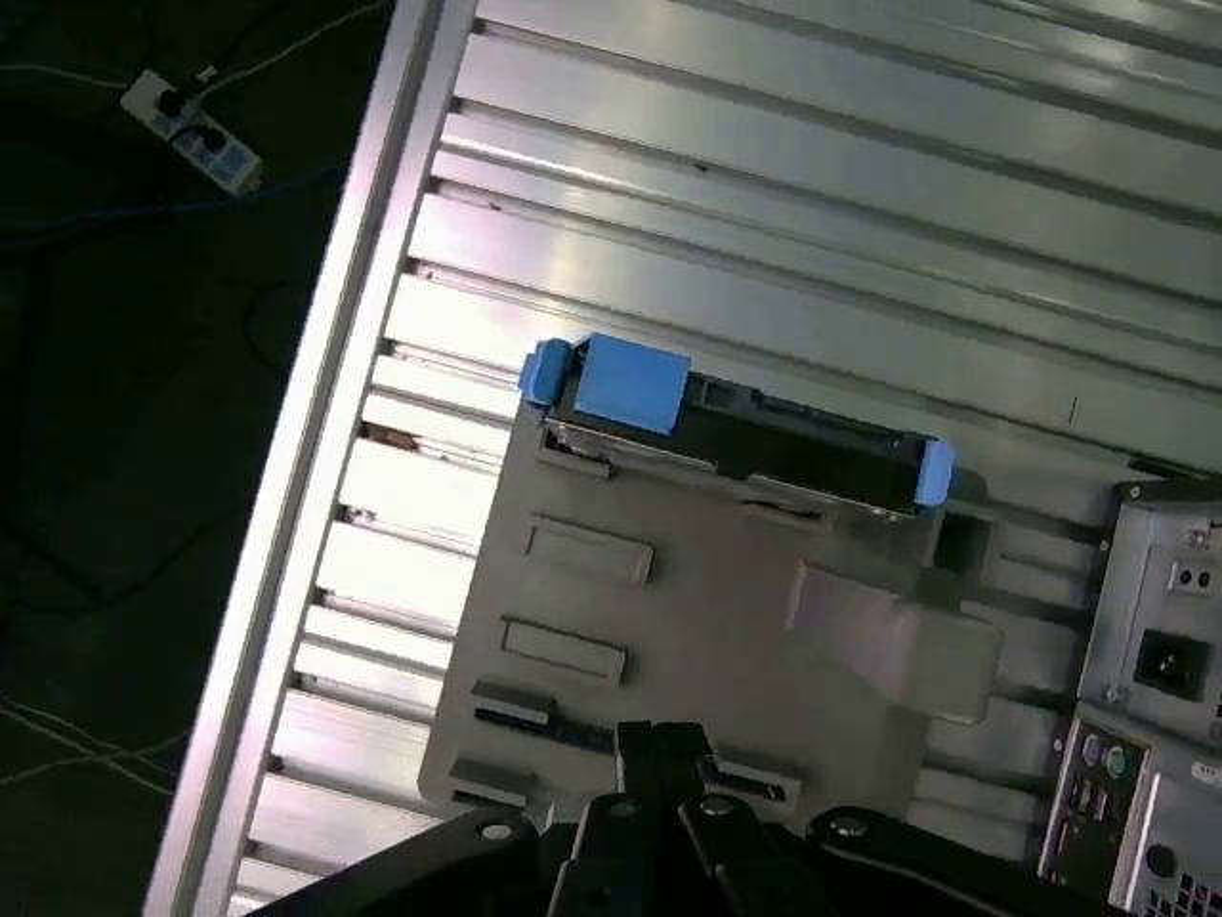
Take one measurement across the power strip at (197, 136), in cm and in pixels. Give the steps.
Physical size ≈ 23.8 cm
Endpoints: (132, 84), (256, 185)
Apparent size = √((256 − 132)² + (185 − 84)²) = 160 px
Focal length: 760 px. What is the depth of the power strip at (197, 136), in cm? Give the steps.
Distance from the camera = focal length × physical size ÷ apparent size = 760 × 23.8 ÷ 160 = 113.0 cm
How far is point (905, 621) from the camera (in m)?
0.21
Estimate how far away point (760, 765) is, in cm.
33.8
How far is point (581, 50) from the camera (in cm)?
36.1
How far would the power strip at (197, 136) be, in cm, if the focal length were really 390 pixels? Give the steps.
Distance from the camera = focal length × physical size ÷ apparent size = 390 × 23.8 ÷ 160 = 58.0 cm
